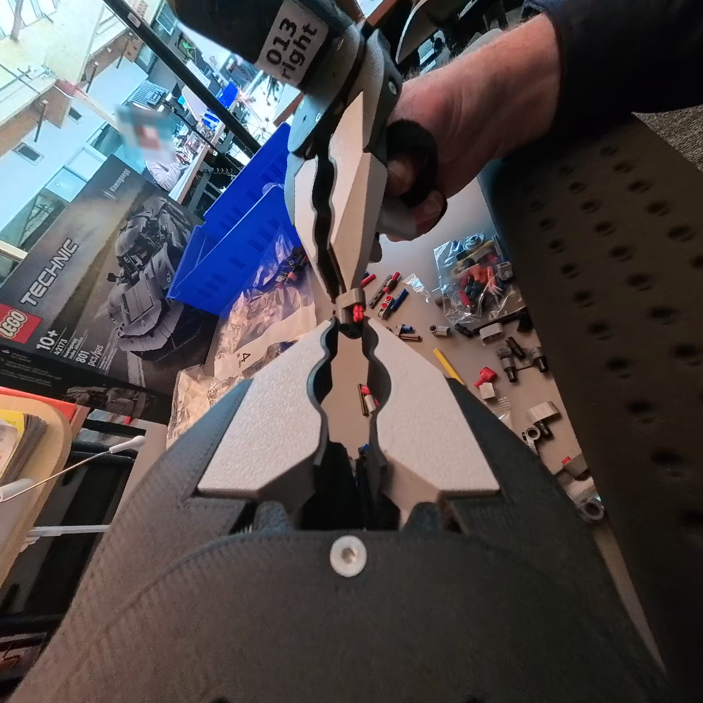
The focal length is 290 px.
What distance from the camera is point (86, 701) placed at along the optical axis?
0.04 meters

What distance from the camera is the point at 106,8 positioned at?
427.6 cm

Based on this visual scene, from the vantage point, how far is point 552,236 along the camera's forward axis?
0.19 meters

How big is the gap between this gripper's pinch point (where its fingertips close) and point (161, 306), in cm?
48.8

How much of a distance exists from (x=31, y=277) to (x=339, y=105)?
1.548 feet

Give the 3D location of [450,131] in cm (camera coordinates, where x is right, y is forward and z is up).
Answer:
(6.3, 18.9, 14.0)

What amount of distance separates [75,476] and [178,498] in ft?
4.37

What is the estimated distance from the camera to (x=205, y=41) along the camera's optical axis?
4.04 meters

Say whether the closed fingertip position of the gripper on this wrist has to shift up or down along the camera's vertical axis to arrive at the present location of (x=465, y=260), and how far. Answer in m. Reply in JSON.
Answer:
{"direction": "up", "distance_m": 0.061}

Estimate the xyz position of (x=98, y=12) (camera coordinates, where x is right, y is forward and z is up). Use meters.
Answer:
(-3.621, 4.219, 4.852)

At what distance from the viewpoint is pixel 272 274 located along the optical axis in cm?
42.1

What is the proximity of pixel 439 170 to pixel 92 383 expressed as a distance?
1.669 feet

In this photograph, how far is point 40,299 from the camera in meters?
0.39

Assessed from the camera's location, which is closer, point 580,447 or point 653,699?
point 653,699

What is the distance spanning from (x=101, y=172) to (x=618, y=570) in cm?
75.8

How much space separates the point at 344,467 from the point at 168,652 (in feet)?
0.57

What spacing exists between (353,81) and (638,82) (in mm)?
185

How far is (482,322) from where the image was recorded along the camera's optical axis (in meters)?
0.22

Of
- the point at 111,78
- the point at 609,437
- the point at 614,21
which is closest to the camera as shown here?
the point at 609,437

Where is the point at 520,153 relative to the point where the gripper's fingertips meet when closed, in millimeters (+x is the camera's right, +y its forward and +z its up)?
(137, 87, 145)

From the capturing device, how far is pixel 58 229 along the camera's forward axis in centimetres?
42.4

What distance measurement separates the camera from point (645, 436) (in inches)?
5.01

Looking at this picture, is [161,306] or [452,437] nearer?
[452,437]

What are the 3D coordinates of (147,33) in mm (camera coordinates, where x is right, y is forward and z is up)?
(-697, 1009, 1089)

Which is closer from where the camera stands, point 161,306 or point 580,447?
point 580,447

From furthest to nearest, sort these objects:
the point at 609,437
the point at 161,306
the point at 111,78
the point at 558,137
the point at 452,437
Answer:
the point at 111,78
the point at 161,306
the point at 558,137
the point at 609,437
the point at 452,437

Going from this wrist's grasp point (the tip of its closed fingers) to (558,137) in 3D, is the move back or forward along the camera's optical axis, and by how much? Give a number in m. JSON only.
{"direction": "forward", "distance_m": 0.071}
